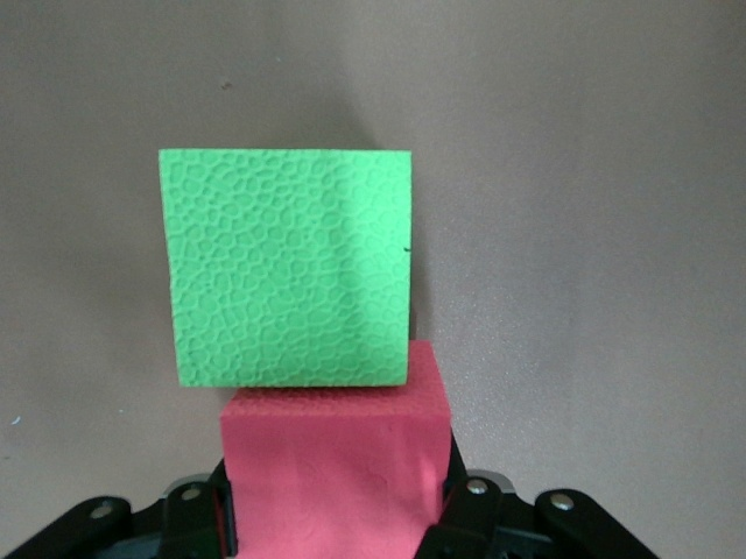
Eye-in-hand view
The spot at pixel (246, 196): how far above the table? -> It's 6.0 centimeters up.
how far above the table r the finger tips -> The tips are 2.5 centimeters up.
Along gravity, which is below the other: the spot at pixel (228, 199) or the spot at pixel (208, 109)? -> It's the spot at pixel (208, 109).
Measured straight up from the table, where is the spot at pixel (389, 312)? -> It's 6.1 centimeters up.
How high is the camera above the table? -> The camera is at 17.3 centimeters.
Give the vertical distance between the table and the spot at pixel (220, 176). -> Its height is 6.0 centimeters.
